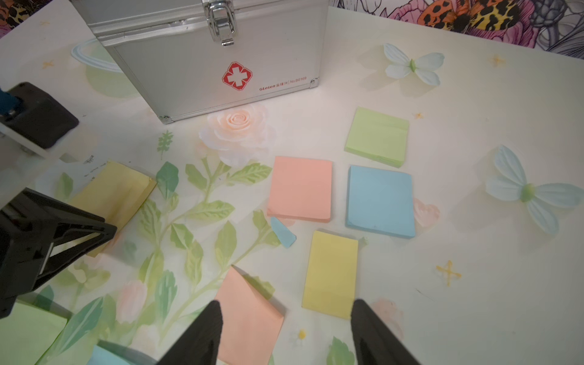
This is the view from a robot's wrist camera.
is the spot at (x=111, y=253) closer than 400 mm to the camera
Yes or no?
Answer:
yes
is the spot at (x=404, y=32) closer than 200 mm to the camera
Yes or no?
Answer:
no
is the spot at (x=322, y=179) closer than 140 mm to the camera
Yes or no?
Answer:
no
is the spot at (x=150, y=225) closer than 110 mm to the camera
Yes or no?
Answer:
no
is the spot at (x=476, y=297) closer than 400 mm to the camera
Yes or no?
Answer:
yes
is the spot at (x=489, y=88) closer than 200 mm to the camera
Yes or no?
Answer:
no
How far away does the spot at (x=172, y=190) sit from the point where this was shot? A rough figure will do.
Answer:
271 mm
